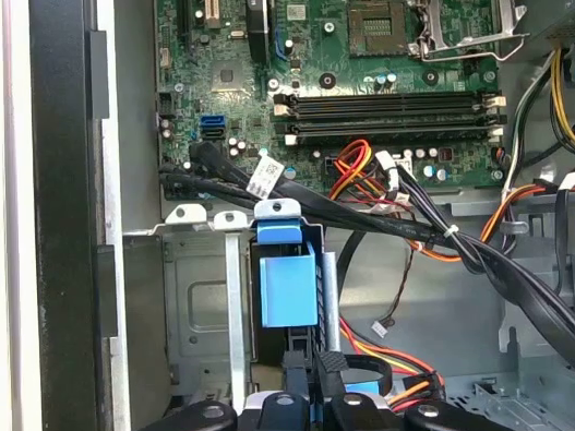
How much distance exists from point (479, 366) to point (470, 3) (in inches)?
10.61

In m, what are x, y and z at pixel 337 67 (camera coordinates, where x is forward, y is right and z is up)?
(0.310, 0.036, 0.107)

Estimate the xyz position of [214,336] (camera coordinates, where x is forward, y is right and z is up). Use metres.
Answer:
(0.316, -0.053, -0.088)

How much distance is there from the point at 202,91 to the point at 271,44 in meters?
0.06

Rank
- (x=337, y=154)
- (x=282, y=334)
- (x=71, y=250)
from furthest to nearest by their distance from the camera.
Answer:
(x=337, y=154) → (x=282, y=334) → (x=71, y=250)

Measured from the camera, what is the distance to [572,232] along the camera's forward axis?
0.807 feet

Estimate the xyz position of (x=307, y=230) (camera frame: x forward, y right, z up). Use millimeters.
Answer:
(173, 8, -6)

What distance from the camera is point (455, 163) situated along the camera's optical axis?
1.022 feet

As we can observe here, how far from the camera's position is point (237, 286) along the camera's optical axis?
0.17 metres

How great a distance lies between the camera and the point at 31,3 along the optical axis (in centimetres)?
14.5

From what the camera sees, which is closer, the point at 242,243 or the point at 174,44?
the point at 242,243

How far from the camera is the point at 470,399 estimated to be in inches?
12.09

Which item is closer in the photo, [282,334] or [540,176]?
[282,334]

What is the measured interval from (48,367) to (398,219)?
194mm

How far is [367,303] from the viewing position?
32.5 centimetres

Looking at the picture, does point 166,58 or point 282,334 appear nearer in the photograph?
point 282,334

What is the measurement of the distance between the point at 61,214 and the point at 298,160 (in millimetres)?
185

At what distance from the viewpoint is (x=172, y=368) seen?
1.027ft

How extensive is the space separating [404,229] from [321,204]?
5.9cm

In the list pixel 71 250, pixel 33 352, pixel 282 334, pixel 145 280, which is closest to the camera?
pixel 71 250

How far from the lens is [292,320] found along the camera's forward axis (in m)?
0.17

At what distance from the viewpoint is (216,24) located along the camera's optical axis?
30.1 centimetres
